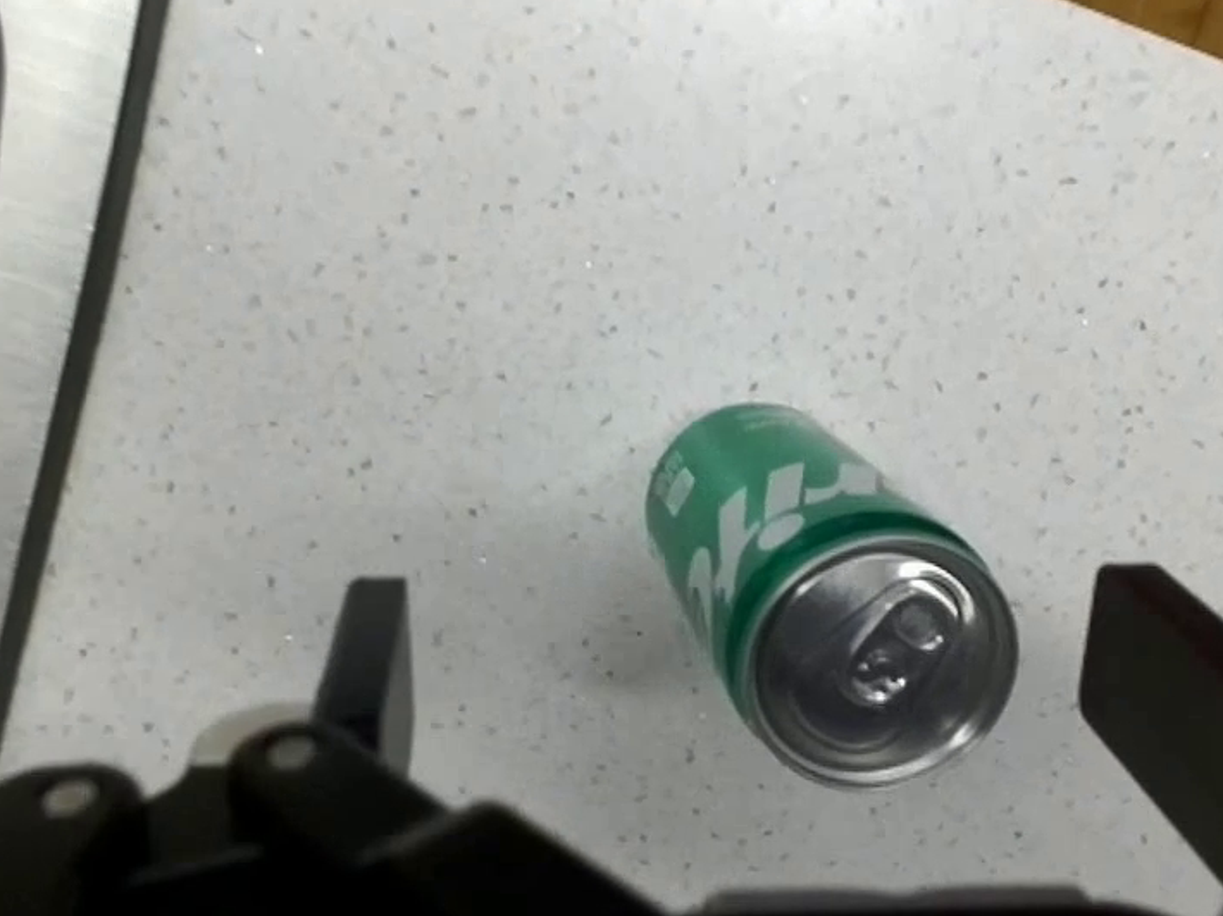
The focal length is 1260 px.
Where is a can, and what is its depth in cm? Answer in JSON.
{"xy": [848, 608], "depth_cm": 24.3}
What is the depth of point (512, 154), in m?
0.319
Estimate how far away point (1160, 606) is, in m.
0.144
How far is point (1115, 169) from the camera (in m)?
0.331
